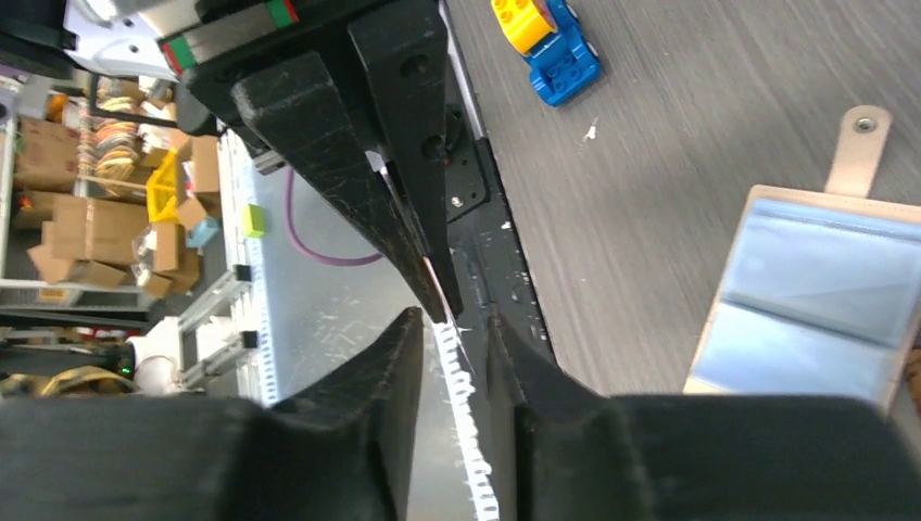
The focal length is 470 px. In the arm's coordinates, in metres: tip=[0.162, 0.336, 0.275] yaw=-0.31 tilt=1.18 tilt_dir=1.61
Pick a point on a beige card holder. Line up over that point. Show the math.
Beige card holder: pixel (868, 119)
Where the gripper would land: (685, 331)
Error right in the picture ≈ 0.119 m
Error up in the picture ≈ 0.129 m
Picture right, in the arm's axes = (cos(yaw), sin(yaw)) = (cos(-0.31), sin(-0.31)) = (0.952, -0.305)
Picture up, in the arm's axes = (-sin(yaw), cos(yaw)) = (0.305, 0.952)
Move = error right × picture right + error up × picture up = 0.119 × (0.952, -0.305) + 0.129 × (0.305, 0.952) = (0.153, 0.087) m
Goal = tip + move = (0.162, 0.336) + (0.153, 0.087) = (0.315, 0.423) m
Distance to move = √(0.153² + 0.087²) = 0.176 m
Already lined up (within 0.02 m)? 0.176 ≥ 0.02, so no
